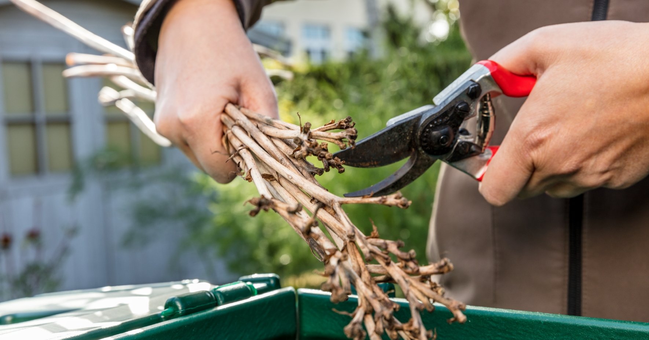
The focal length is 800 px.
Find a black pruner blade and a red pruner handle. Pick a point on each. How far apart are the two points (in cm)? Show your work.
Black pruner blade: at (389, 154), depth ≈ 54.6 cm
Red pruner handle: at (509, 80), depth ≈ 52.4 cm
Offset in the image plane ≈ 9.1 cm
Depth offset = 54.6 - 52.4 = 2.2 cm
Distance = √(offset in the image plane² + depth offset²) = √(9.1² + 2.2²) = 9.4 cm
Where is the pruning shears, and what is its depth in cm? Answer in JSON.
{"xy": [440, 130], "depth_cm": 54.2}
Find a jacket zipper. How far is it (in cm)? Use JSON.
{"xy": [574, 254], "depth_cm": 58.8}
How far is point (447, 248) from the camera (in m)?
0.666
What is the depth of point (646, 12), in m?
0.533
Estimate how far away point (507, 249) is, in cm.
62.8
